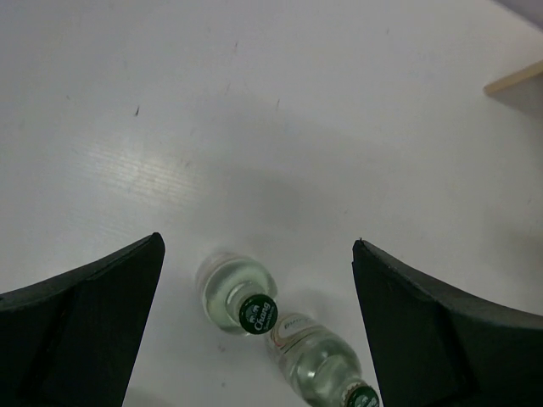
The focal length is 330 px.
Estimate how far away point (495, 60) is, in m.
0.53
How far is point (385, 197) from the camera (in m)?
0.45
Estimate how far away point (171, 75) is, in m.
0.38
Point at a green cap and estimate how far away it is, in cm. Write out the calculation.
Pixel: (259, 309)
Opposite edges: (258, 294), (258, 334)
Size in pixels = 334 - 294 = 40 px
Physical size ≈ 2.6 cm
Distance = focal length * physical size / size in pixels = 330 * 2.6 / 40 = 21.4 cm
